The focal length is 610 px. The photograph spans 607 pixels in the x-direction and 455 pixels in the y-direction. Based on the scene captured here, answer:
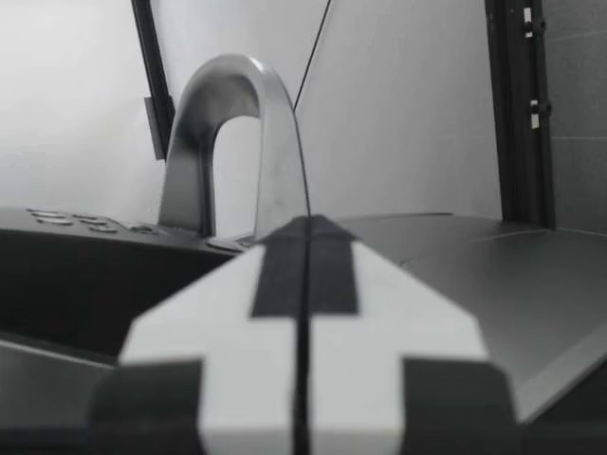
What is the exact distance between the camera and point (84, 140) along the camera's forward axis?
2.537ft

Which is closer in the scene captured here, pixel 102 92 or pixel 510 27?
pixel 510 27

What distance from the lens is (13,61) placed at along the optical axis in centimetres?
73.3

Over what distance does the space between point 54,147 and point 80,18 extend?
0.545 ft

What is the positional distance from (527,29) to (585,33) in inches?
1.06

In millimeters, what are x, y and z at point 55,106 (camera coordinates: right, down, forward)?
(-307, -163, 755)

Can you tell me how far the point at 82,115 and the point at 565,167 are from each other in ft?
2.032

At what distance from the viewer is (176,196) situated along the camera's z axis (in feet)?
0.917

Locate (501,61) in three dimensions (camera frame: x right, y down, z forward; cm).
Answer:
(10.4, -9.1, 31.2)

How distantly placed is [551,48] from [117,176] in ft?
2.013

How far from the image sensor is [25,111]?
2.483ft

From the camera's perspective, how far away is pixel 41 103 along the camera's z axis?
2.472ft

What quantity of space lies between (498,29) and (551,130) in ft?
0.192

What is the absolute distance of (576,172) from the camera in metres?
0.307

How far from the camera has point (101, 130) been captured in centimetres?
76.7

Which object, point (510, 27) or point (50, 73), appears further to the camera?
point (50, 73)

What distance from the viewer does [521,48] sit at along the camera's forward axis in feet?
0.991

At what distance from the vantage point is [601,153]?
0.969 feet

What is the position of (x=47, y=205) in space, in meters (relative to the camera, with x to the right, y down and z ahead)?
(-0.337, -0.042, 0.805)

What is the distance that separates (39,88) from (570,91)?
25.55 inches
